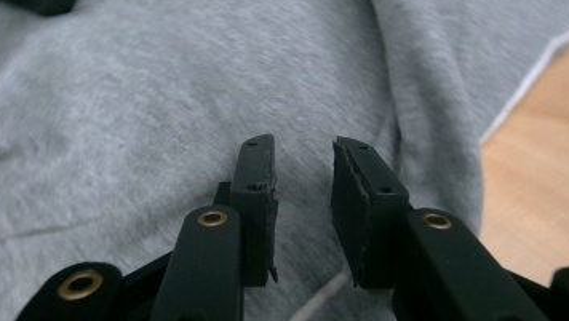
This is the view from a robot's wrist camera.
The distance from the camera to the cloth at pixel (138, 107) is 4.2 inches.
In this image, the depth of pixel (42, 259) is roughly 3.5 inches.
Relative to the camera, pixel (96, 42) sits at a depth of 5.1 inches.
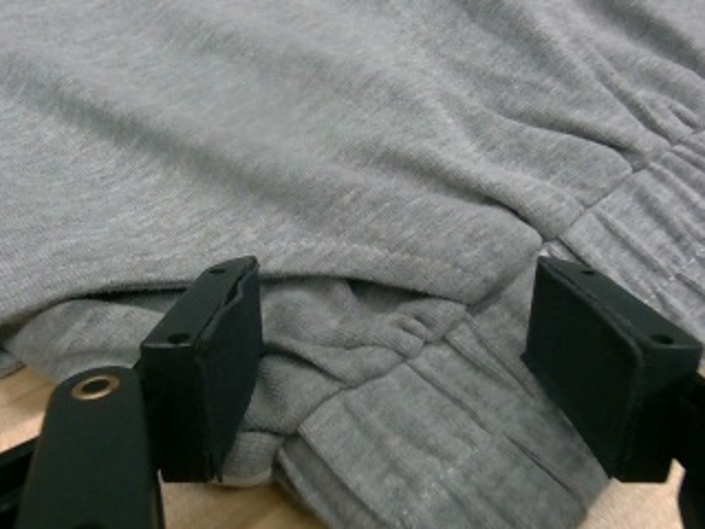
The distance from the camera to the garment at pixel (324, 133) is 5.0 inches.
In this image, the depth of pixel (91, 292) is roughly 3.8 inches.
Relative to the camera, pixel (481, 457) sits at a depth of 3.2 inches.
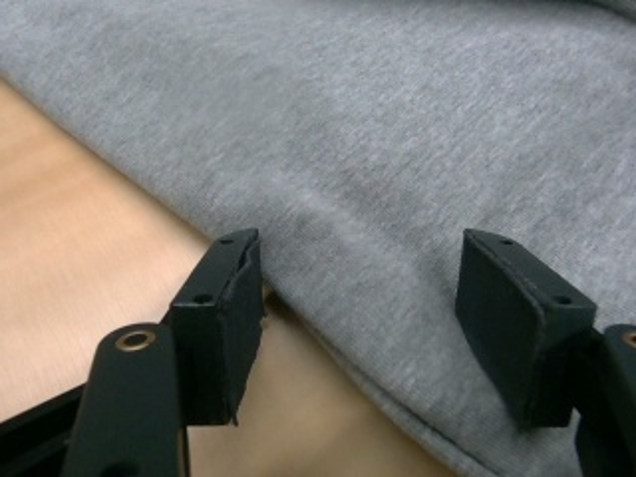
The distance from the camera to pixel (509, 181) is 4.3 inches.
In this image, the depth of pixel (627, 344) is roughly 2.4 inches.
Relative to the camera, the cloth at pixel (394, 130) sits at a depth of 4.7 inches.
